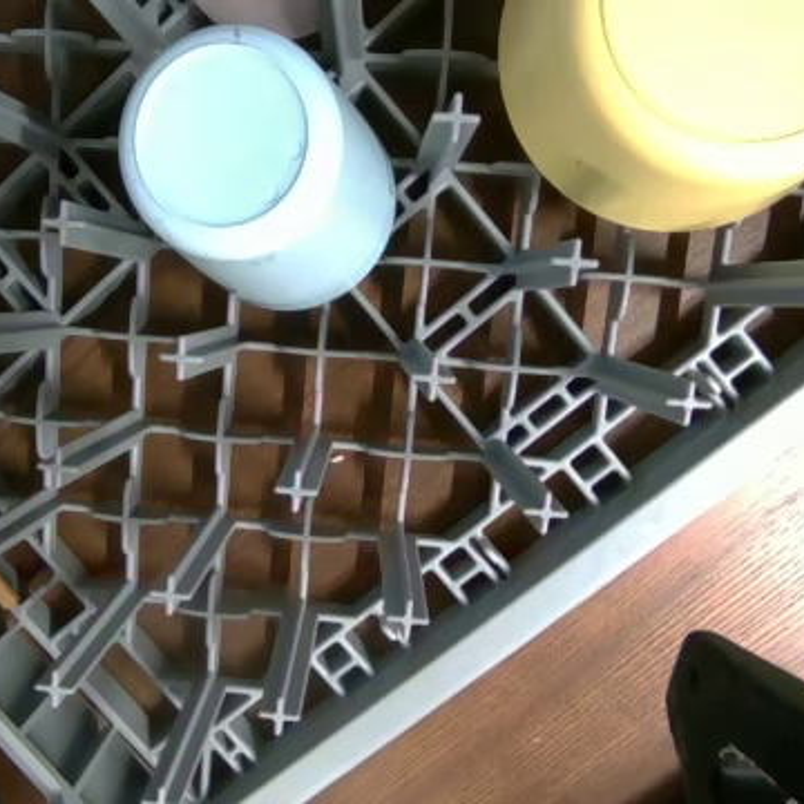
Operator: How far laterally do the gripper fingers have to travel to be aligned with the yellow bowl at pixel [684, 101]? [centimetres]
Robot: right 10.2
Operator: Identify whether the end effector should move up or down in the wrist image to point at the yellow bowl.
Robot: up
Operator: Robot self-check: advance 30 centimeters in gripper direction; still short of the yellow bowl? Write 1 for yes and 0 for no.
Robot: 0
